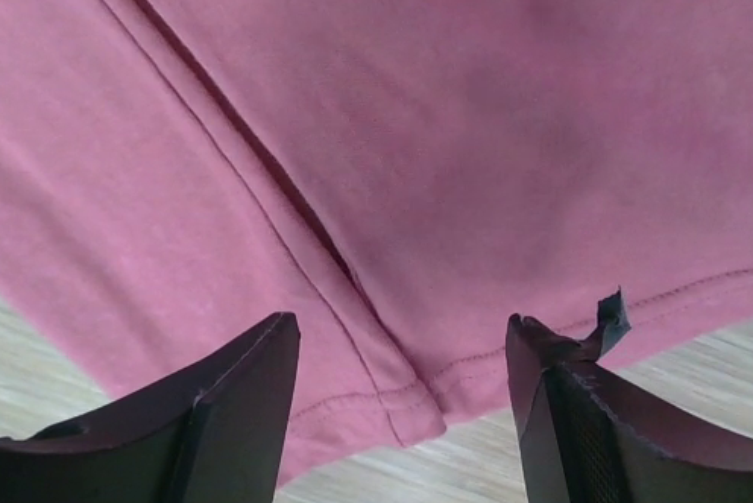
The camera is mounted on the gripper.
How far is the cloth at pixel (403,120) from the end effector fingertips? 5.4 centimeters
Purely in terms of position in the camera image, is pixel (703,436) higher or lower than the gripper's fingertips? lower
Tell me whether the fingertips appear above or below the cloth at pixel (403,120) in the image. below
